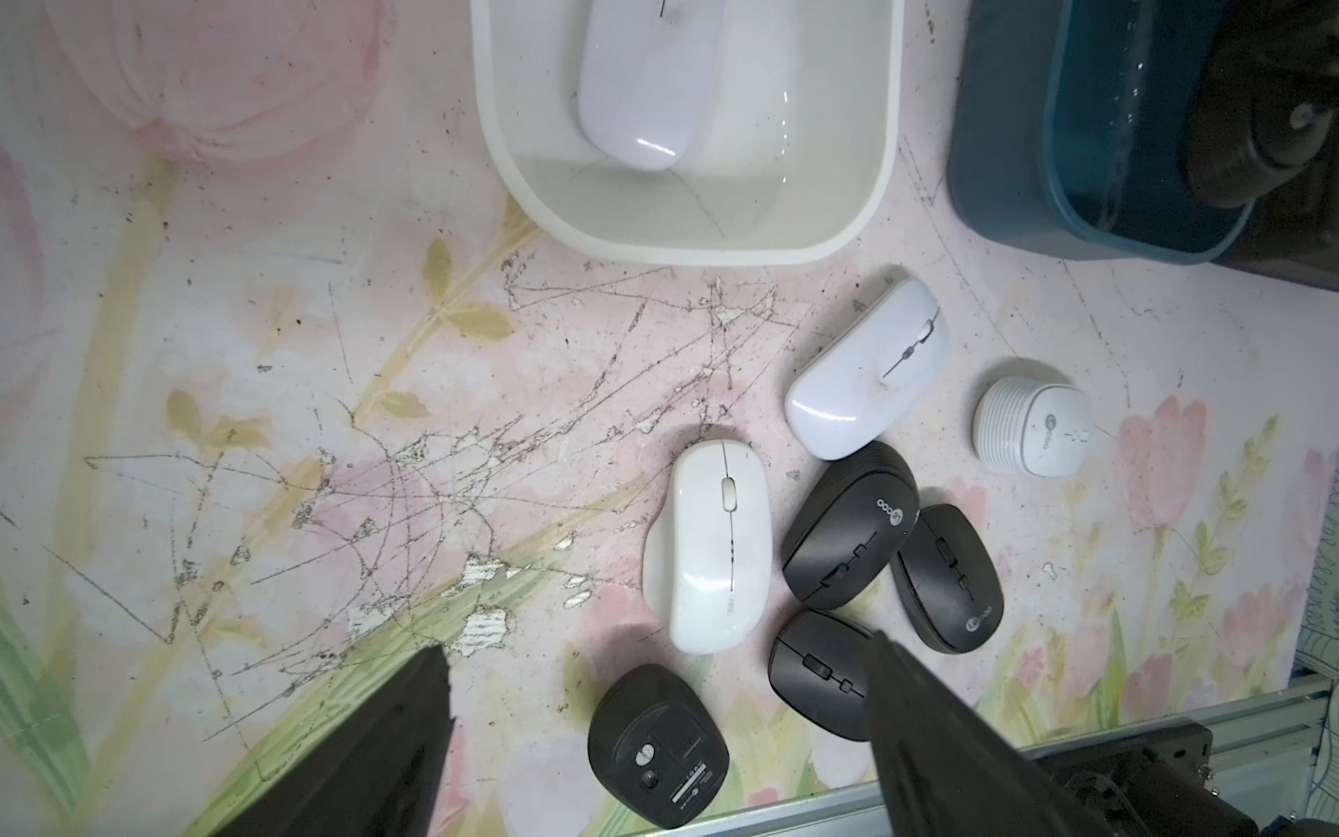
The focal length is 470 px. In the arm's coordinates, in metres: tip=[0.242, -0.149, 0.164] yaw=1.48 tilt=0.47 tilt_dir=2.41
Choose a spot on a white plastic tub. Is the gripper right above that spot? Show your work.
White plastic tub: at (774, 190)
Spot straight below the gripper: (573, 484)
Gap right in the picture: about 0.107 m
Gap up in the picture: about 0.142 m
Picture right, in the arm's axes = (cos(yaw), sin(yaw)) = (cos(1.48), sin(1.48)) = (0.091, 0.996)
Picture up, in the arm's axes = (-sin(yaw), cos(yaw)) = (-0.996, 0.091)
Move = gap right * picture right + gap up * picture up = 0.107 * (0.091, 0.996) + 0.142 * (-0.996, 0.091) = (-0.132, 0.119) m
New position = tip + move = (0.242, -0.149) + (-0.132, 0.119) = (0.110, -0.030) m
Length of the move = sqrt((-0.132)^2 + 0.119^2) = 0.178 m
Lined up (within 0.02 m)? 0.178 >= 0.02, so no
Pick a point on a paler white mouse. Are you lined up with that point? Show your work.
Paler white mouse: at (648, 62)
Spot straight below the gripper: (573, 484)
Gap right in the picture: about 0.032 m
Gap up in the picture: about 0.178 m
Picture right, in the arm's axes = (cos(yaw), sin(yaw)) = (cos(1.48), sin(1.48)) = (0.091, 0.996)
Picture up, in the arm's axes = (-sin(yaw), cos(yaw)) = (-0.996, 0.091)
Move = gap right * picture right + gap up * picture up = 0.032 * (0.091, 0.996) + 0.178 * (-0.996, 0.091) = (-0.174, 0.048) m
New position = tip + move = (0.242, -0.149) + (-0.174, 0.048) = (0.068, -0.101) m
Length of the move = sqrt((-0.174)^2 + 0.048^2) = 0.180 m
Lined up (within 0.02 m)? 0.180 >= 0.02, so no
